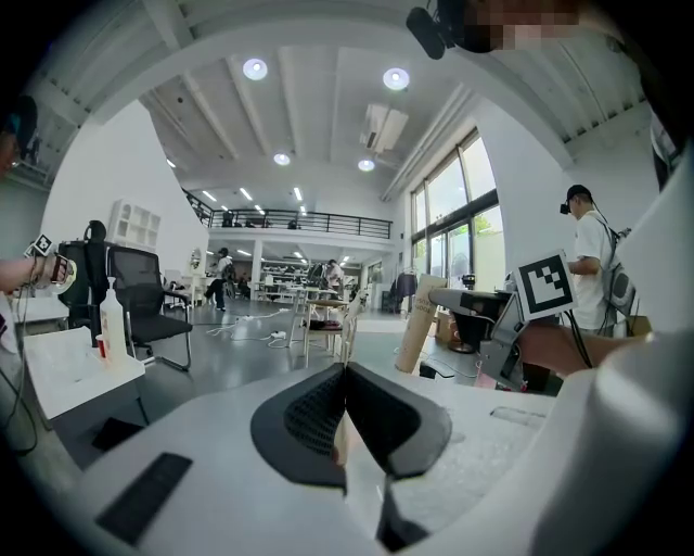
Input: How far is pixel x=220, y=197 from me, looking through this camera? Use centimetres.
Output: 649.5 cm
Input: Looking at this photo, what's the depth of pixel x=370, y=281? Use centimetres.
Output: 743.4 cm
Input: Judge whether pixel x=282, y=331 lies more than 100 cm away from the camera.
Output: yes
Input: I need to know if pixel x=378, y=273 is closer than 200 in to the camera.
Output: no
